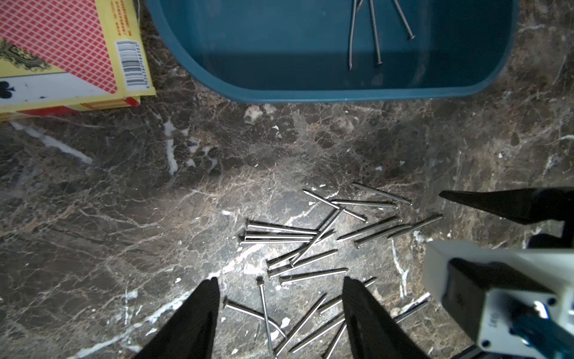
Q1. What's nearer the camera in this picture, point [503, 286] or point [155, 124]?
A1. Point [503, 286]

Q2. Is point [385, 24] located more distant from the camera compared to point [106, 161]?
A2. Yes

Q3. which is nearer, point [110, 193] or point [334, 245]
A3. Point [110, 193]

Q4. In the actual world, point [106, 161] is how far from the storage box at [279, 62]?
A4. Approx. 15.1 cm

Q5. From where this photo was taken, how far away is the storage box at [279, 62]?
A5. Approx. 16.9 cm

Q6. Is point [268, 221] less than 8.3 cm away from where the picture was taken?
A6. No

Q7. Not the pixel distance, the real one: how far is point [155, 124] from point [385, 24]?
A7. Approx. 21.9 cm

